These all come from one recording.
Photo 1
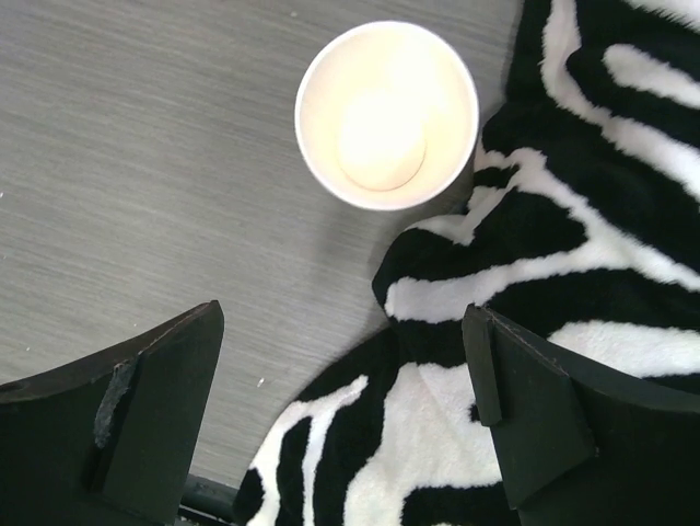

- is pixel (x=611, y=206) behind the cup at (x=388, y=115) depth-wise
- No.
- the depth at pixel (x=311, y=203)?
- 32.6 cm.
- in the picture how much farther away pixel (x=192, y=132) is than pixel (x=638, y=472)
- 26.0 cm.
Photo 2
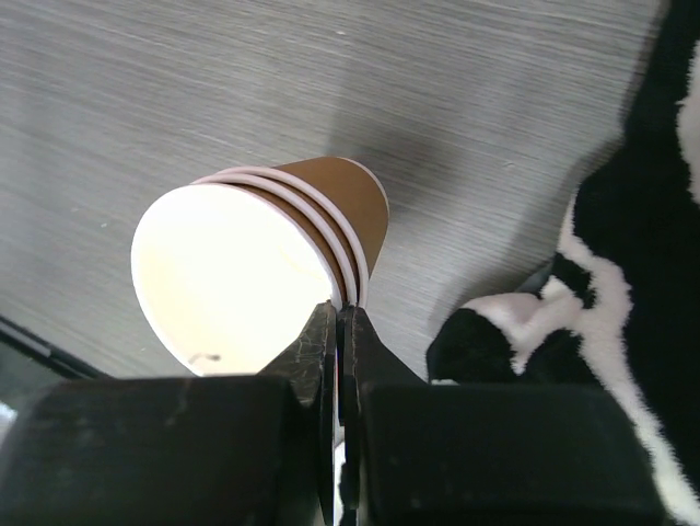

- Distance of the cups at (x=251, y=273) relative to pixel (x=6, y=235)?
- 38.1 cm.
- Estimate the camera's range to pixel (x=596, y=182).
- 21.1 cm.
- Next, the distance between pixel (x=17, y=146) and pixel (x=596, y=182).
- 45.6 cm.
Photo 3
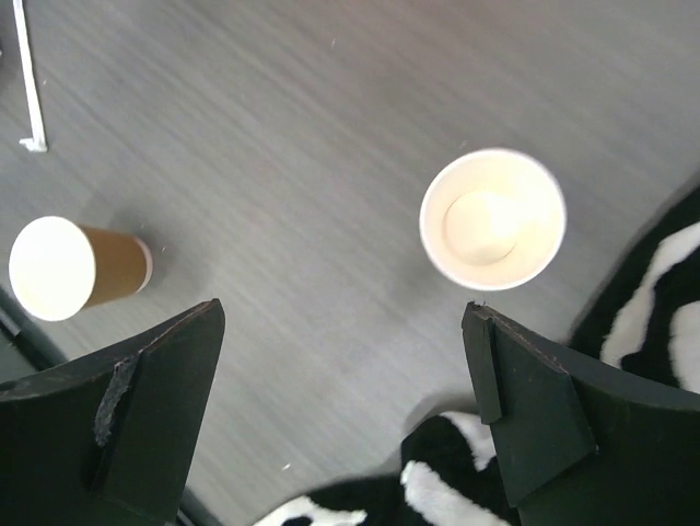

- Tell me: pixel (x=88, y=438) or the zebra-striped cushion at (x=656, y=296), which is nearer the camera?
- Pixel (x=88, y=438).
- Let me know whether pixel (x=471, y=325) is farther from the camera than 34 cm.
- No.
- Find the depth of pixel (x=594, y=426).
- 7.4 cm.
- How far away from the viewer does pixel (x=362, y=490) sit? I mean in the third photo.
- 38.1 cm.
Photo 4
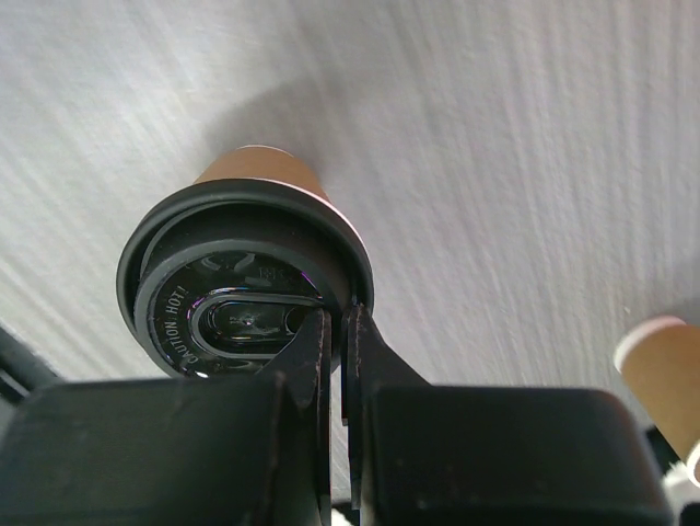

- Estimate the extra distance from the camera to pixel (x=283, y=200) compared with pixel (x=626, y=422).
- 9.5 cm.
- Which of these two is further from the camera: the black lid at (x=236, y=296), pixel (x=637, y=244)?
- Pixel (x=637, y=244).
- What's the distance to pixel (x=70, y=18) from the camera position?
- 17.9 cm.
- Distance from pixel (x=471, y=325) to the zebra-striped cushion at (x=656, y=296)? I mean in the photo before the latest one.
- 23.0 cm.
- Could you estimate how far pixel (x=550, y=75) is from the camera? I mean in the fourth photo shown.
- 22.0 cm.
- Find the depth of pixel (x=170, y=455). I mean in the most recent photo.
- 3.1 cm.
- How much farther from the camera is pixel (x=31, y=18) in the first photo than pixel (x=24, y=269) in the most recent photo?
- 8.4 cm.
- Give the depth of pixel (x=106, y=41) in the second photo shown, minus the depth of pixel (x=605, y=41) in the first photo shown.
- 8.4 cm.
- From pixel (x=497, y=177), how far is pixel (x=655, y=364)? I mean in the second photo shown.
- 13.8 cm.
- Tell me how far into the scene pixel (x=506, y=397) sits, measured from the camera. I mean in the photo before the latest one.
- 11.5 cm.
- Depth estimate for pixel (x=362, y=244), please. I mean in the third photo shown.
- 39.4 cm.
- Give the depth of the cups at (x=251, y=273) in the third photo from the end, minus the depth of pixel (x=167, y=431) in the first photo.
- 9.2 cm.
